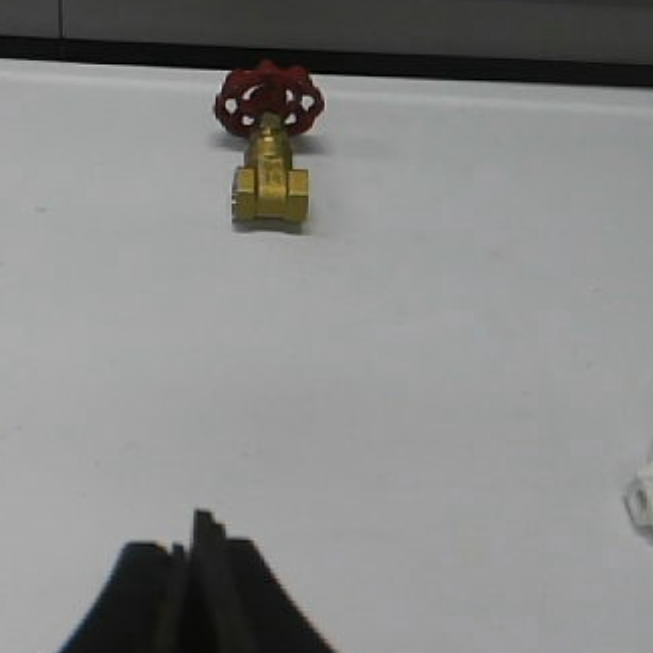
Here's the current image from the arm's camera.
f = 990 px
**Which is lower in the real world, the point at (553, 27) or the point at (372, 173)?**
the point at (372, 173)

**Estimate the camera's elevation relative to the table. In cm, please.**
31.7 cm

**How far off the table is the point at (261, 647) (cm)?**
22.9 cm

